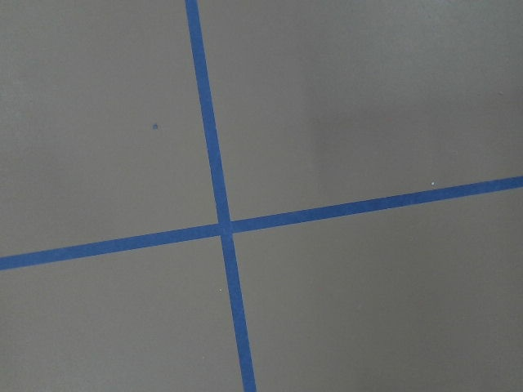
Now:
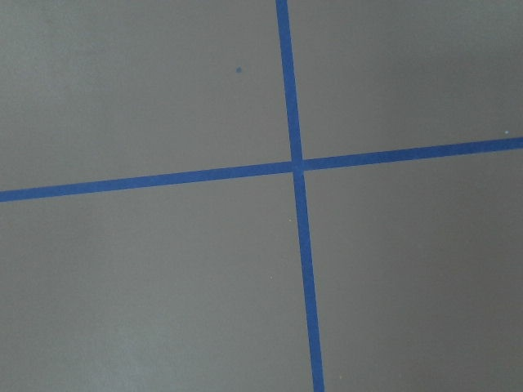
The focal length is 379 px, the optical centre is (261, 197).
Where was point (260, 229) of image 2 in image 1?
[186, 302]
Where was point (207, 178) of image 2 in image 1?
[124, 248]
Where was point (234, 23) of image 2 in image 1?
[148, 77]
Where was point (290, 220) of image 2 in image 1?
[220, 289]
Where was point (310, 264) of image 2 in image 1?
[245, 336]
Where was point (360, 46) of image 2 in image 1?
[283, 100]
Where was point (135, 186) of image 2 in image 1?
[36, 262]
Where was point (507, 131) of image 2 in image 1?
[433, 183]
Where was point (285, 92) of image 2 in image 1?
[207, 150]
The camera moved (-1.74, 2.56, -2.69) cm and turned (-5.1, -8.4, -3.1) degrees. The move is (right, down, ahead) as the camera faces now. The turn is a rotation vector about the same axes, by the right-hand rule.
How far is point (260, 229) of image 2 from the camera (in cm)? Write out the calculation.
In image 1: (186, 302)
Lens distortion: small
Without the rotation = (186, 302) rotated by (5.1, 8.4, 3.1) degrees = (239, 262)
Parallax in y = 262 - 229 = 33 px
Pixels from centre = 262 - 197 = 65 px
Depth = (focal length · move down - pixels from centre · move ahead) / parallax = (379 · 2.56 - 65 · (-2.69)) / 33 = (970.24 - (-174.85)) / 33 = 1145.09 / 33 = 34.7 cm
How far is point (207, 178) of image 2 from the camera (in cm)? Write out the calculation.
In image 1: (124, 248)
Lens distortion: small
Without the rotation = (124, 248) rotated by (5.1, 8.4, 3.1) degrees = (183, 207)
Parallax in y = 207 - 178 = 29 px
Pixels from centre = 207 - 197 = 10 px
Depth = (focal length · move down - pixels from centre · move ahead) / parallax = (379 · 2.56 - 10 · (-2.69)) / 29 = (970.24 - (-26.9)) / 29 = 997.14 / 29 = 34.4 cm
